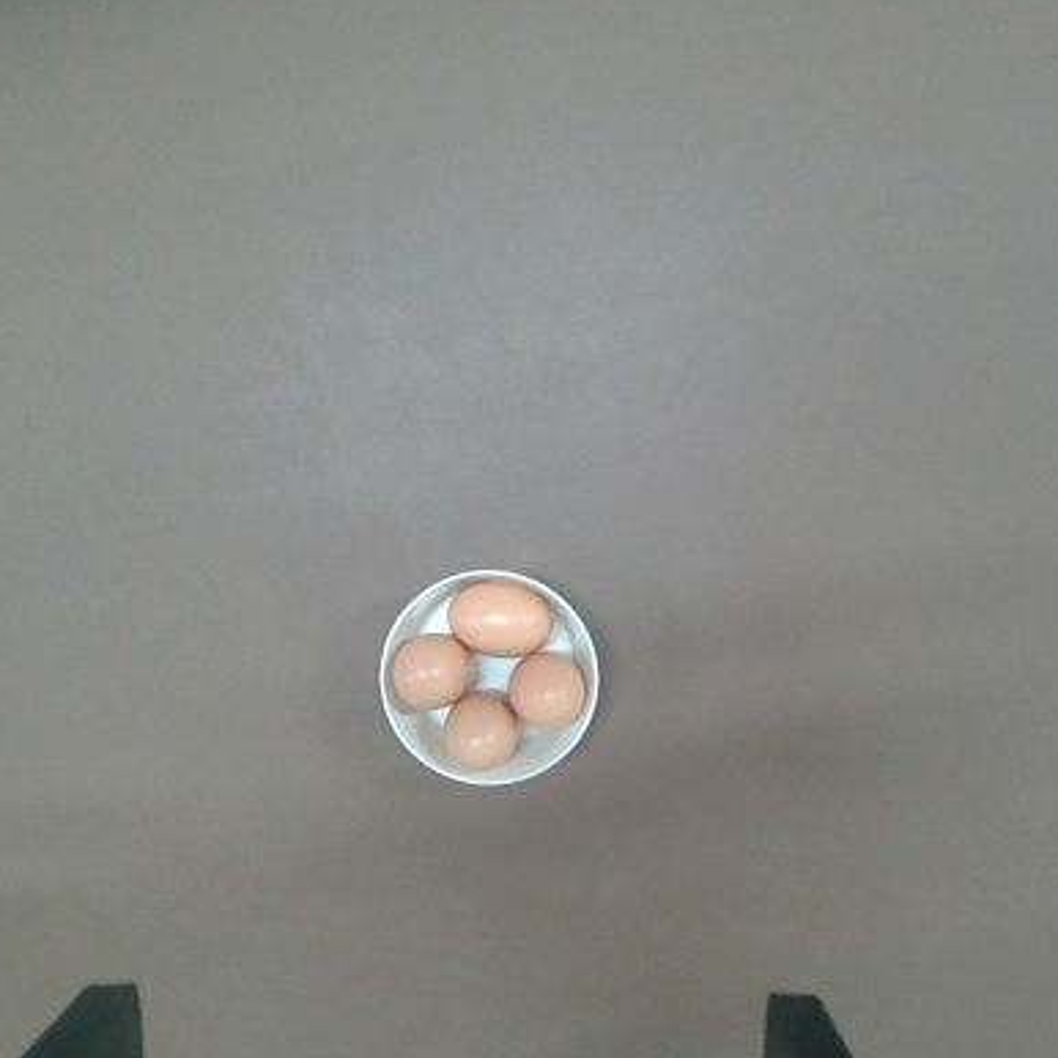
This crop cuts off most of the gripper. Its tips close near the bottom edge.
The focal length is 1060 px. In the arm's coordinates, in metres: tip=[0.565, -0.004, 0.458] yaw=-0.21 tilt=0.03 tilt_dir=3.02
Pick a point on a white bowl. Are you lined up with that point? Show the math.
White bowl: pixel (541, 749)
Going straight down, the gripper lands at: (528, 647)
Error right in the image ≈ 0.007 m
Error up in the image ≈ -0.056 m
Image right, in the arm's axes = (cos(yaw), sin(yaw)) = (cos(-0.21), sin(-0.21)) = (0.978, -0.208)
Image up, in the arm's axes = (-sin(yaw), cos(yaw)) = (0.208, 0.978)
Move = error right · image right + error up · image up = 0.007 · (0.978, -0.208) + (-0.056) · (0.208, 0.978) = (-0.005, -0.056) m
Goal = tip + move = (0.565, -0.004) + (-0.005, -0.056) = (0.560, -0.060) m
Distance to move = √((-0.005)² + (-0.056)²) = 0.056 m
Lined up (within 0.02 m)? 0.056 ≥ 0.02, so no
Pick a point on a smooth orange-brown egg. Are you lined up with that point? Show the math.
Smooth orange-brown egg: pixel (546, 686)
Going straight down, the gripper lands at: (528, 647)
Error right in the image ≈ 0.009 m
Error up in the image ≈ -0.019 m
Image right, in the arm's axes = (cos(yaw), sin(yaw)) = (cos(-0.21), sin(-0.21)) = (0.978, -0.208)
Image up, in the arm's axes = (-sin(yaw), cos(yaw)) = (0.208, 0.978)
Move = error right · image right + error up · image up = 0.009 · (0.978, -0.208) + (-0.019) · (0.208, 0.978) = (0.005, -0.020) m
Goal = tip + move = (0.565, -0.004) + (0.005, -0.020) = (0.570, -0.024) m
Distance to move = √(0.005² + (-0.020)²) = 0.021 m
Lined up (within 0.02 m)? 0.021 ≥ 0.02, so no
